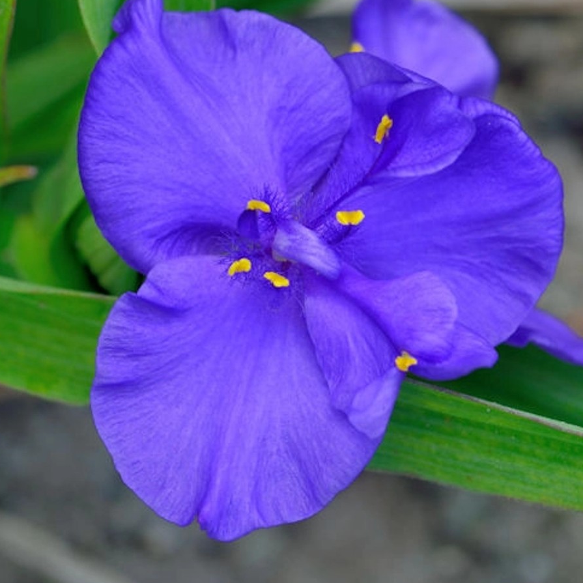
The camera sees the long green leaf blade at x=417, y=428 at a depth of 164mm.
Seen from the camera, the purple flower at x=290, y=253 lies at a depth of 153mm.
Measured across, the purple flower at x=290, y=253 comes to 51mm.
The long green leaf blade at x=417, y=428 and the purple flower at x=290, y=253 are 26mm apart.
